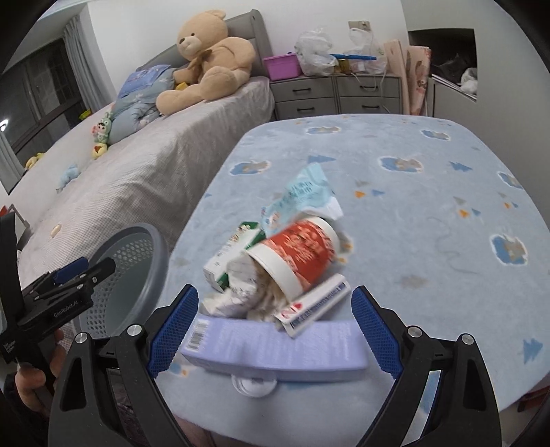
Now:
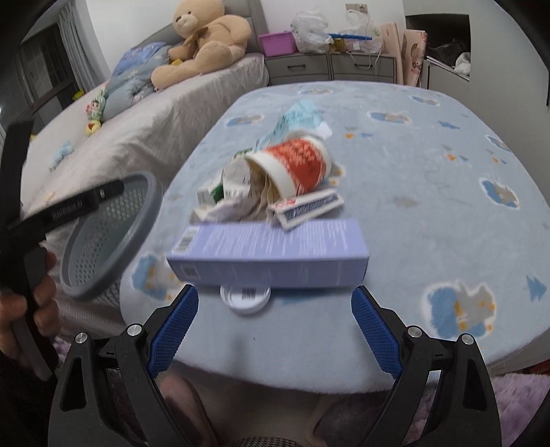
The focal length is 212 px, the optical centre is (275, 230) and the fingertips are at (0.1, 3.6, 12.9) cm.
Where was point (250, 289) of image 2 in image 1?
[258, 378]
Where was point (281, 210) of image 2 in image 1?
[286, 322]
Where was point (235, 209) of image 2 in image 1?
[243, 307]
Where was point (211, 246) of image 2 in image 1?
[222, 347]
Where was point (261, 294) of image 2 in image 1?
[269, 383]
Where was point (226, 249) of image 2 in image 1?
[236, 352]
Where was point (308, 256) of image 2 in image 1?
[311, 367]
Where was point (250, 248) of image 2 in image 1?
[258, 353]
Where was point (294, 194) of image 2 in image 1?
[300, 293]
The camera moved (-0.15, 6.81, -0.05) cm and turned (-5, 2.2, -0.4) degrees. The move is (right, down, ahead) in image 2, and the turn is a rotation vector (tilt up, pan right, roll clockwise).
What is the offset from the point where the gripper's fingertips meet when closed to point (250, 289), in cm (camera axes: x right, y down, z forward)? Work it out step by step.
Same point in image 1: (258, 378)
Lens distortion: too large to triangulate
Estimated depth ≈ 16.3 cm
Right of the camera ≈ -2.0 cm
Down from the camera ≈ 4.7 cm
Offset = (right, down, depth) - fingertips = (-2.0, 4.7, 16.3) - (0.1, 3.6, 12.9) = (-2.1, 1.1, 3.4) cm
Is that point where the fingertips would close? no
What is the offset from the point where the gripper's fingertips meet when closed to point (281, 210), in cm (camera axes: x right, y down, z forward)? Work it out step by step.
Same point in image 1: (286, 322)
Lens distortion: small
Corrected for the turn = (286, 322) rotated by (5, -2.2, 0.4) degrees = (277, 301)
Disparity in y = 301 - 210 = 91 px
Pixels from centre = 301 - 230 = 71 px
Depth = (focal length · move down - pixels from centre · move ahead) / disparity = (212 · 6.81 - 71 · (-0.05)) / 91 = (1443.72 - (-3.55)) / 91 = 1447.27 / 91 = 15.9 cm
Right of the camera = (x - centre x) · depth / focal length = (281 - 275) · 15.9 / 212 = 0.5 cm
Down from the camera = (y - centre y) · depth / focal length = (210 - 230) · 15.9 / 212 = -1.5 cm
Offset = (right, down, depth) - fingertips = (0.5, -1.5, 15.9) - (0.1, 3.6, 12.9) = (0.4, -5.1, 3.0) cm
Is that point where the fingertips would close? no
